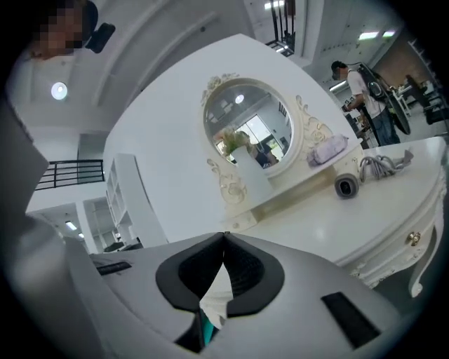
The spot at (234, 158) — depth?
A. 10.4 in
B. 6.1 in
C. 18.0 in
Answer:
C. 18.0 in
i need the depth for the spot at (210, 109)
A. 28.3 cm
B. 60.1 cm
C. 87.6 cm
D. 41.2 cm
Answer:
B. 60.1 cm
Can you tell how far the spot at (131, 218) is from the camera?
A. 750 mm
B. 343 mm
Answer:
A. 750 mm
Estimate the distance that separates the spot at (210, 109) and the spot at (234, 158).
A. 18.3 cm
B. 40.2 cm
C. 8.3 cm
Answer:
B. 40.2 cm
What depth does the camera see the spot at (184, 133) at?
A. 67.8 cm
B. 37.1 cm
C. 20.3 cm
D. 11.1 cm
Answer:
A. 67.8 cm
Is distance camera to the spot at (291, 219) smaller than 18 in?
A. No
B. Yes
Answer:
B. Yes
